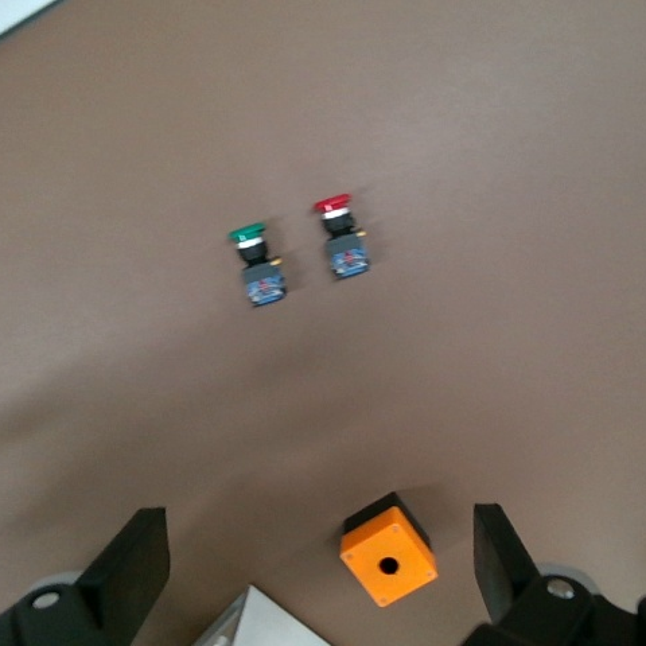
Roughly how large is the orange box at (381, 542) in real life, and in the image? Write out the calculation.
Physical span ~ 9.7 cm
Edge pixels: (360, 512), (413, 590)
Apparent span = sqrt((413 - 360)**2 + (590 - 512)**2) = 94 px
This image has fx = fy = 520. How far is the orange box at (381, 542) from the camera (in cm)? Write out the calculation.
Distance = focal length * physical span / apparent span = 520 * 9.7 / 94 = 53.7 cm
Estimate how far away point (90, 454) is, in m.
0.594
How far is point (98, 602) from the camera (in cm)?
11.6
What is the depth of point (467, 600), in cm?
62.5
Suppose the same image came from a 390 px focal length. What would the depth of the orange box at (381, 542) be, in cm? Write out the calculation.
Distance = focal length * physical span / apparent span = 390 * 9.7 / 94 = 40.2 cm
